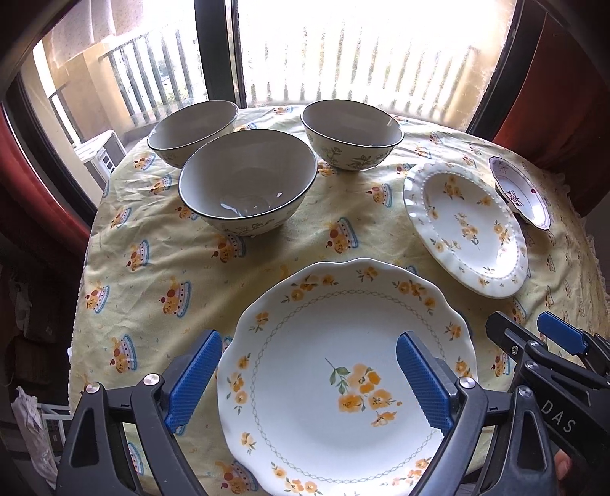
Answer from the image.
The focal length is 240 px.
Is point column 188, row 266 out past 0.1m from the camera? Reply YES or NO. YES
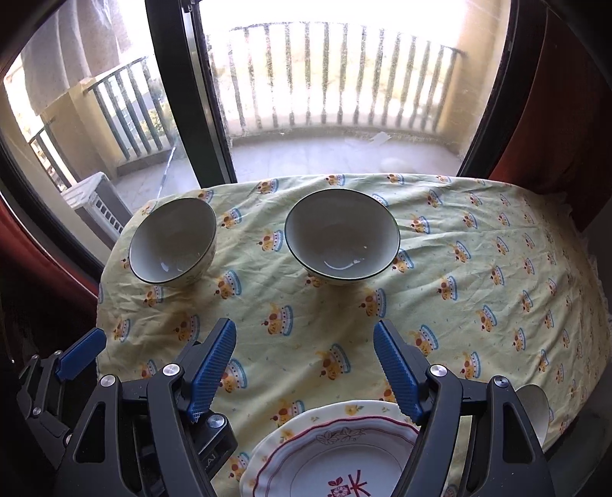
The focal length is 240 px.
Is point column 470, row 369 out past 0.1m from the camera? Reply YES or NO. YES
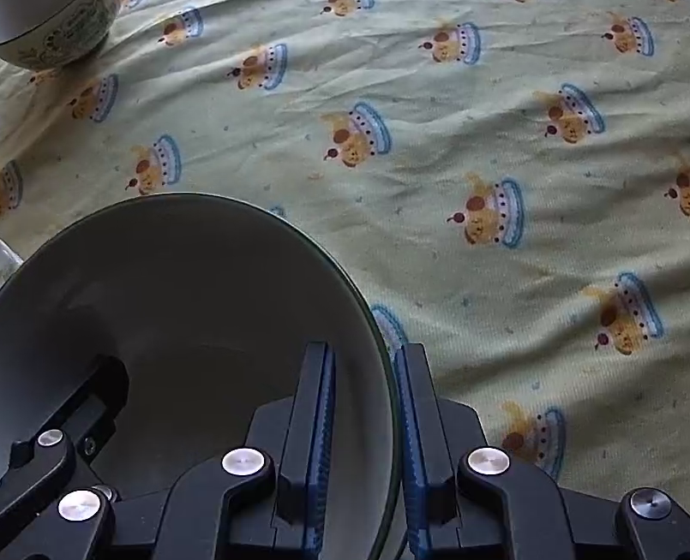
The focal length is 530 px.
Is point column 641, row 271 out past 0.4m from the camera? Reply YES or NO. NO
